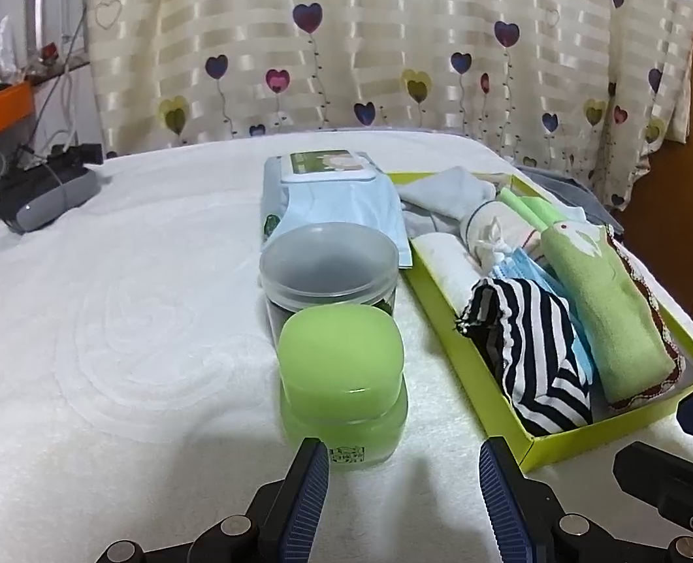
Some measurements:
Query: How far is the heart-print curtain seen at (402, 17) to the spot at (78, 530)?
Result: ~33.8 inches
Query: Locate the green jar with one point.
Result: (341, 386)
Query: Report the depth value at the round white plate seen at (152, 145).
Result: round white plate not found
